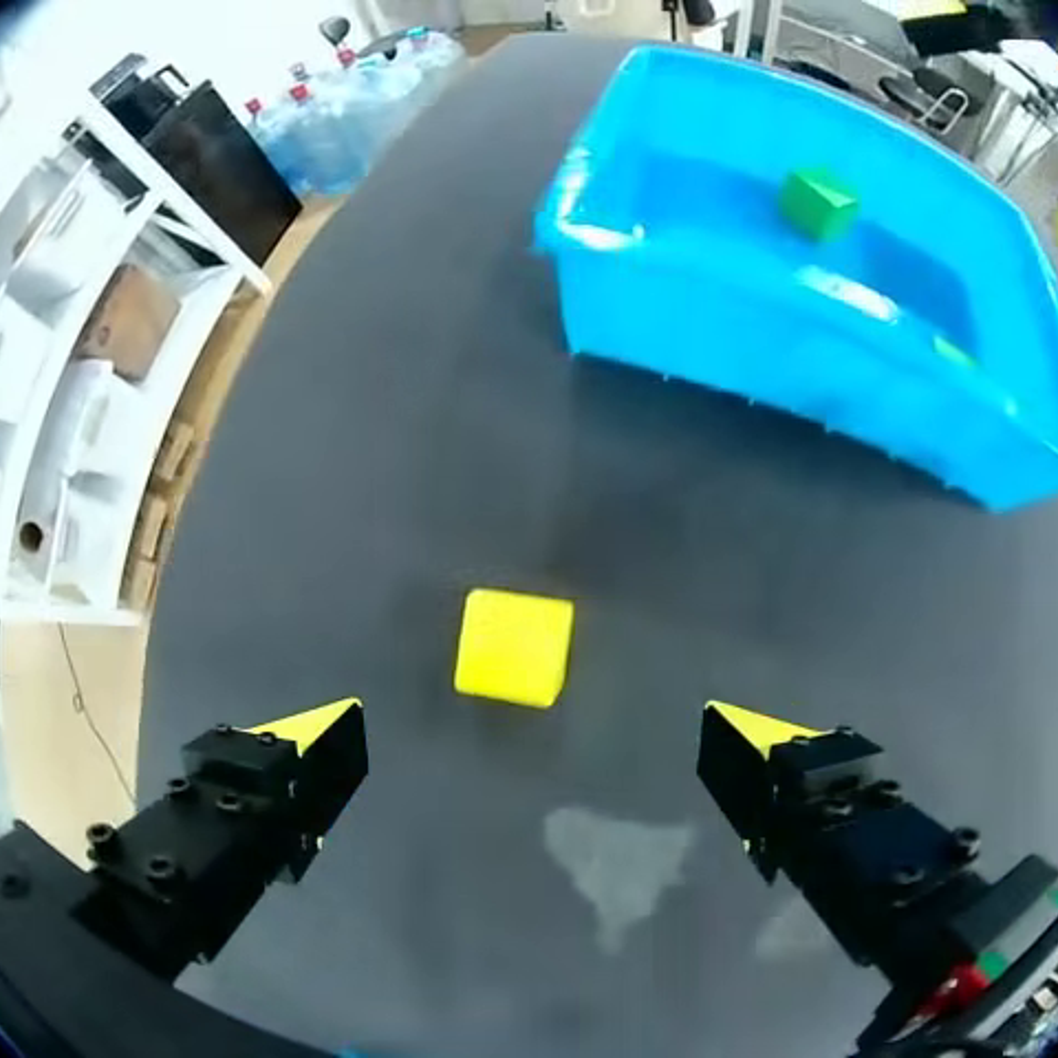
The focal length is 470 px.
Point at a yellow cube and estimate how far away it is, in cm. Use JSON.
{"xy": [512, 660], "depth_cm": 13.1}
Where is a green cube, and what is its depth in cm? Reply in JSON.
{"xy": [821, 208], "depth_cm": 14.4}
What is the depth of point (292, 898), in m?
0.155
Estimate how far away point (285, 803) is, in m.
0.062
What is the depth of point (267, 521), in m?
0.185
